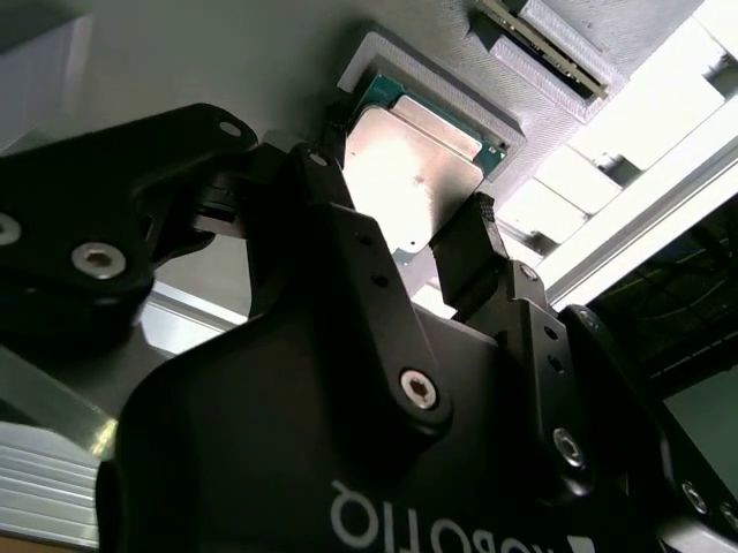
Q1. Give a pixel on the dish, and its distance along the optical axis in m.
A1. not in this picture

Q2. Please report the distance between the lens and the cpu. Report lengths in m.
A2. 0.145 m

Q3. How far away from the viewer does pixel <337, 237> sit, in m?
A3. 0.088 m

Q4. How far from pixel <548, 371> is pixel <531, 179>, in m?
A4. 0.100 m

